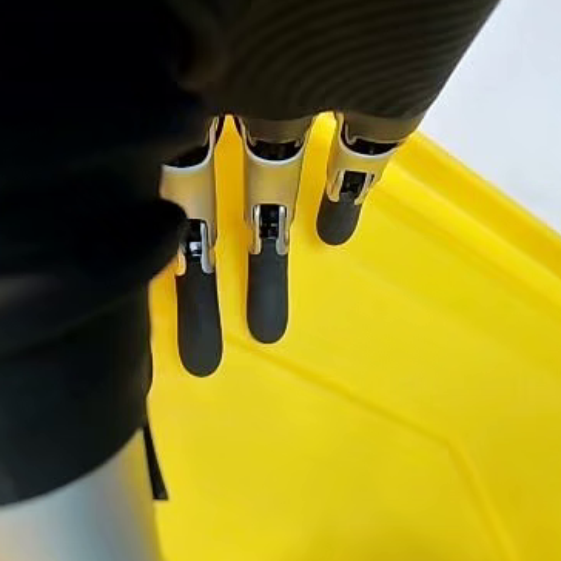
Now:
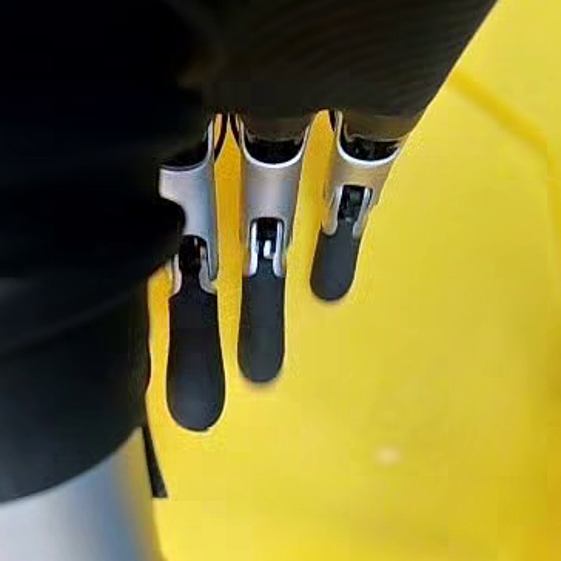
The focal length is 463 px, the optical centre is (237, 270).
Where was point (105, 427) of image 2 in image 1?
on the gripper
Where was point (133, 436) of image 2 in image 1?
on the gripper
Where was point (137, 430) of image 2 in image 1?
on the gripper
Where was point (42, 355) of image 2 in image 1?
on the gripper
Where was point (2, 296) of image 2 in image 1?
on the gripper
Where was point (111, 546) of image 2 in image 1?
on the gripper
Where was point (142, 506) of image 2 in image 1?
on the gripper
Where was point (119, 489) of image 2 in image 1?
on the gripper
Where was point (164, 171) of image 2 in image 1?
on the gripper
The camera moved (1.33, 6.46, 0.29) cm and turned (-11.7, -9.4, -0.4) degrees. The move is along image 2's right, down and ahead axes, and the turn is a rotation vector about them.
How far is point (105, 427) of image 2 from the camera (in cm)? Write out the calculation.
In image 1: it moves with the camera, so can't triangulate
Depth ≈ 6.1 cm
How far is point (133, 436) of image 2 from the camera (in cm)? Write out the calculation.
In image 1: it moves with the camera, so can't triangulate
Depth ≈ 6.6 cm
